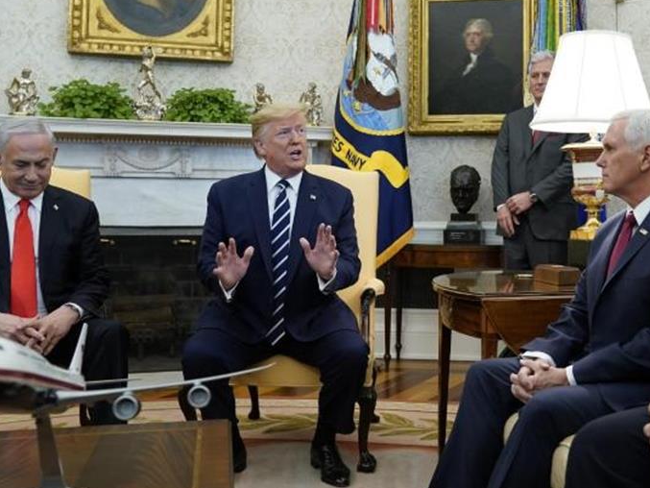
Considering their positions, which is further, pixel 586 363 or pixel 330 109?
pixel 330 109

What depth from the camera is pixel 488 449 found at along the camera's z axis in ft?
8.71

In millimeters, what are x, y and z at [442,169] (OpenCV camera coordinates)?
(889, -565, 6433)

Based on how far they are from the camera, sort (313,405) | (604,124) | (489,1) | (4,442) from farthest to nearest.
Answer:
(489,1), (313,405), (604,124), (4,442)

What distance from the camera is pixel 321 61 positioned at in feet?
21.2

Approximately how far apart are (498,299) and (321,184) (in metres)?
1.14

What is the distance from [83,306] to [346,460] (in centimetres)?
133

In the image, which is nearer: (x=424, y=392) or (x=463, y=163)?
(x=424, y=392)

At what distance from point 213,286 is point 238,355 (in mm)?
335

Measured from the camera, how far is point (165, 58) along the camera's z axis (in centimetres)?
628

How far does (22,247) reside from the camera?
3.71m

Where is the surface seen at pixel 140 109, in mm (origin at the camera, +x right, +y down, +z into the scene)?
(-1273, -931, 6003)

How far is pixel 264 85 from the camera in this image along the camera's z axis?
6.46 m

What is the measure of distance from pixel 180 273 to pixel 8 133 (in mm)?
2484

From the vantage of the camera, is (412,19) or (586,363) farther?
(412,19)

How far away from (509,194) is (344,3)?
211cm

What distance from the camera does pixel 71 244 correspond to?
3.75 m

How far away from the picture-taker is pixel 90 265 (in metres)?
3.79

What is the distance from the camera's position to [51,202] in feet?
12.4

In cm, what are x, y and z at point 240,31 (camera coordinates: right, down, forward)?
(-63, -160, 643)

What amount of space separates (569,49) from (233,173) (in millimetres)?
3126

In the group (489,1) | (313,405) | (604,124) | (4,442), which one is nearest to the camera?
(4,442)

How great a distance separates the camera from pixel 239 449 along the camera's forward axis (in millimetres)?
3747
